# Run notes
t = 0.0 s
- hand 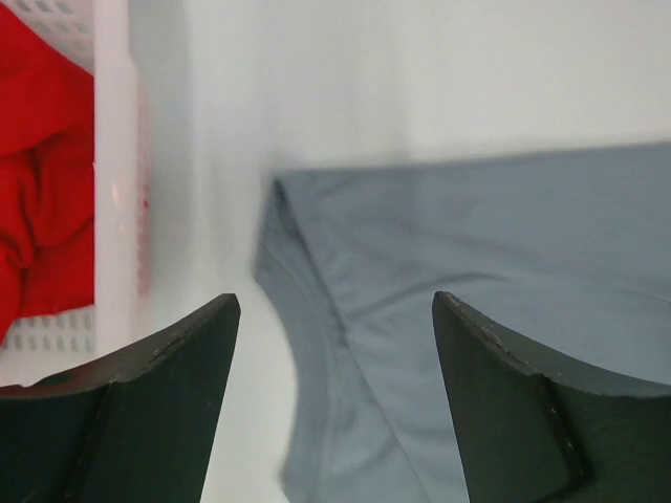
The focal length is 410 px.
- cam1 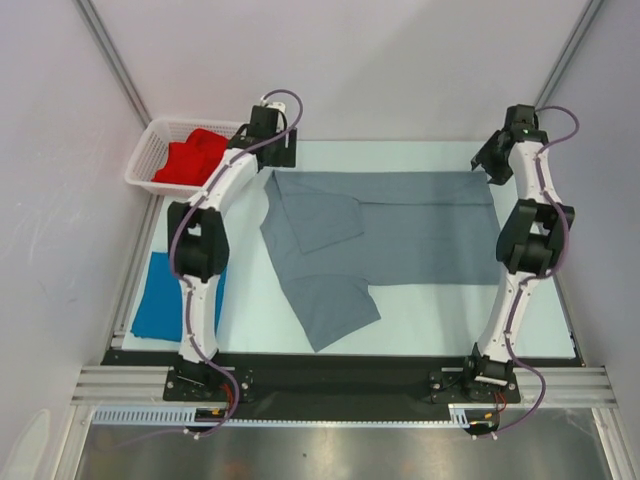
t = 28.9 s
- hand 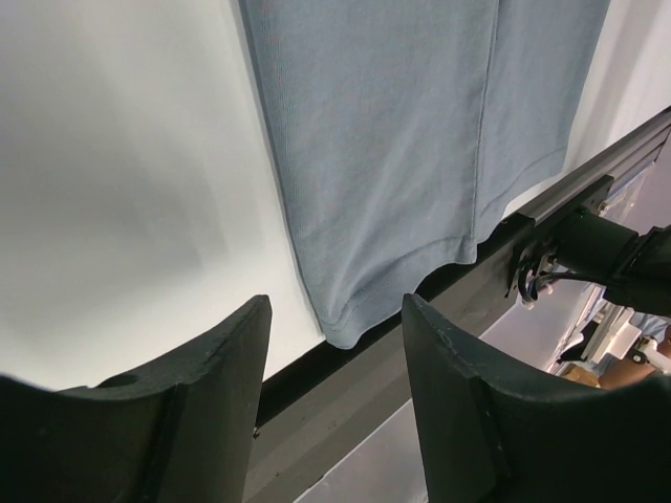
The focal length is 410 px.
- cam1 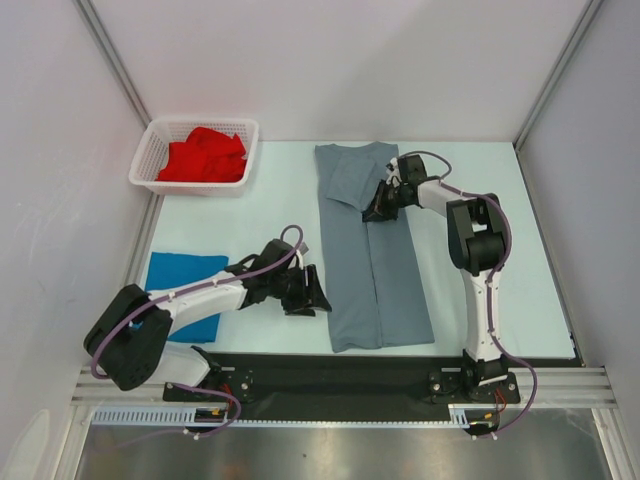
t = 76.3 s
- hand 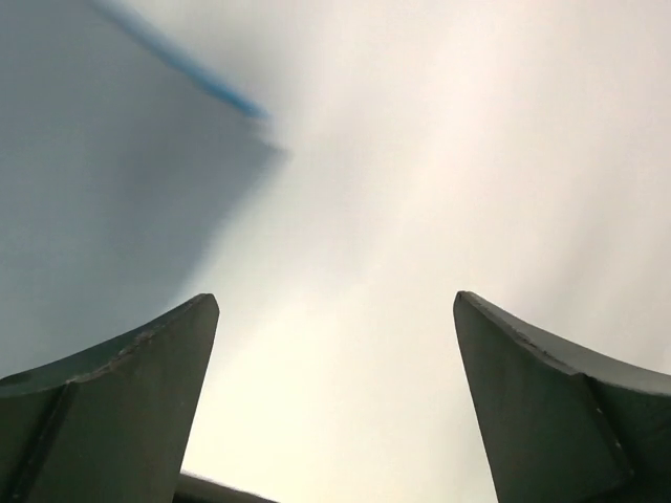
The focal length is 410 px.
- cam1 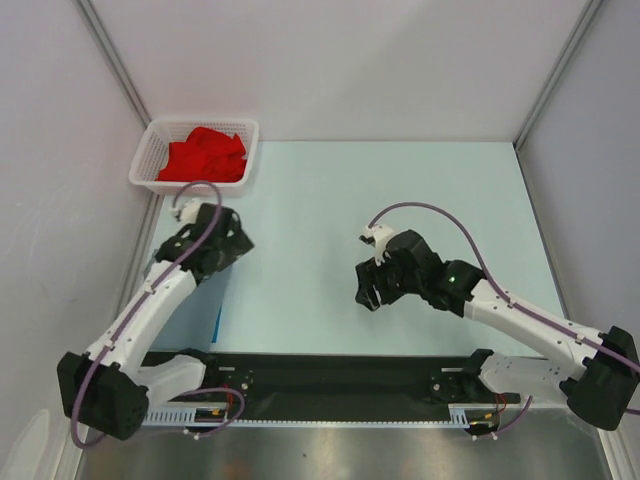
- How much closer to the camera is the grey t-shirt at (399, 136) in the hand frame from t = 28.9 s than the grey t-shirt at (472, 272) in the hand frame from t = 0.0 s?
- 7.4 centimeters
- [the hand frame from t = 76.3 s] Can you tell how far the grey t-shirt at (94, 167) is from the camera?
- 23.1 centimeters
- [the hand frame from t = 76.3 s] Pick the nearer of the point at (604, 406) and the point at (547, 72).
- the point at (604, 406)
